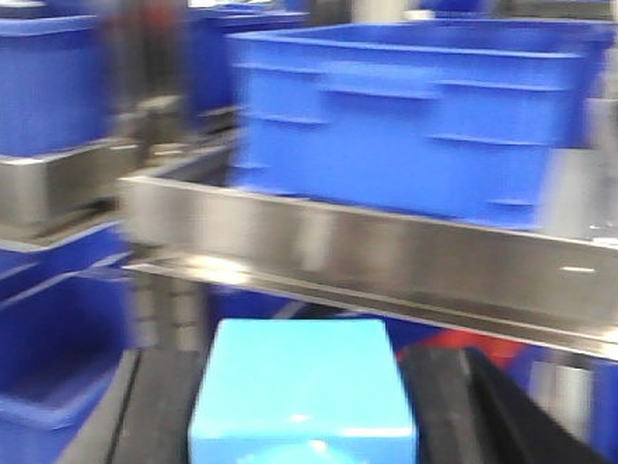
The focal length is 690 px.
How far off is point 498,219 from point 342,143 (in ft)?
0.527

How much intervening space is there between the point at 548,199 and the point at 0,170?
60.8 cm

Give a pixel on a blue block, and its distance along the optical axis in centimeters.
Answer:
[301, 381], 10.3 centimeters

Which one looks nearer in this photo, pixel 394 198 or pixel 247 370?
pixel 247 370

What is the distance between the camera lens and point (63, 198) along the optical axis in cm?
83.9

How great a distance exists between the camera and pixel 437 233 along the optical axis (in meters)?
0.635

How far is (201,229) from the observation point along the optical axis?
2.382ft

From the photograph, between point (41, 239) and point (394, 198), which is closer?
point (394, 198)

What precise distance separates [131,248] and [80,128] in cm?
19.8

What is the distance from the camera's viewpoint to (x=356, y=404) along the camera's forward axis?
9.8 cm

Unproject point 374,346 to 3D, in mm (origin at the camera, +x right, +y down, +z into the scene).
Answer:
(11, 19, 113)

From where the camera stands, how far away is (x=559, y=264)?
61.0 cm

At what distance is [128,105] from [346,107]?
308 millimetres

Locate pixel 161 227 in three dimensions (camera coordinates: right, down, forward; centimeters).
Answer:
(-15.7, -0.4, 73.9)

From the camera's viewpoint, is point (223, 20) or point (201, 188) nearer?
point (201, 188)

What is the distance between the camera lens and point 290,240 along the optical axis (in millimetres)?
690

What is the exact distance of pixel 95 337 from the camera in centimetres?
141.8

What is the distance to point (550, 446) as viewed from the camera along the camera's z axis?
0.291ft
